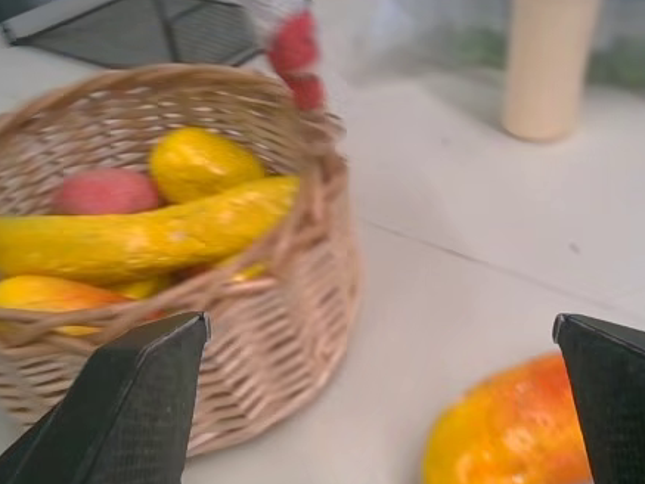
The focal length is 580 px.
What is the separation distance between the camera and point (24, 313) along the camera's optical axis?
0.198 m

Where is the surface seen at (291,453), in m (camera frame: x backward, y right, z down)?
(-0.258, -0.014, 0.096)

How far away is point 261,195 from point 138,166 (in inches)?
4.95

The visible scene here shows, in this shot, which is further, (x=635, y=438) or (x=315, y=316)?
(x=315, y=316)

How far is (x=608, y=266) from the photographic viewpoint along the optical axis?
334 mm

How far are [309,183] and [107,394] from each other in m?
0.167

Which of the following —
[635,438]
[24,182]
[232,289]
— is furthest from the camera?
[24,182]

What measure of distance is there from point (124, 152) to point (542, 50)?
28.0 cm

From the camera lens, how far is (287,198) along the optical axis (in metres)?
0.270

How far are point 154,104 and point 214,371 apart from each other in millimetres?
183

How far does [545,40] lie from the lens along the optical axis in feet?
1.293

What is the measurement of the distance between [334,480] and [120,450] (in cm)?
20.3

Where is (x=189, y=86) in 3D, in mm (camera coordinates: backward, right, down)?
(-335, -74, -87)

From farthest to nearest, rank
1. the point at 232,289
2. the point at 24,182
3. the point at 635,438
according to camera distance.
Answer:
1. the point at 24,182
2. the point at 232,289
3. the point at 635,438

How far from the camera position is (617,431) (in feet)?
0.258

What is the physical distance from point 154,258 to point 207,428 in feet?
0.255

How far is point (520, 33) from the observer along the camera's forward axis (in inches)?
15.82

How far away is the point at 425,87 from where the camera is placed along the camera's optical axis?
0.518 m

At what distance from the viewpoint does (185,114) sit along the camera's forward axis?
350mm

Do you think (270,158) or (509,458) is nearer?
(509,458)

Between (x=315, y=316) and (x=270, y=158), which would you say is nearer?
(x=315, y=316)

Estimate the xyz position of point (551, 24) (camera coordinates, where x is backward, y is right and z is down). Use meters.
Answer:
(-0.388, 0.150, -0.143)

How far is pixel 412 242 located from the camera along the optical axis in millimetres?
362
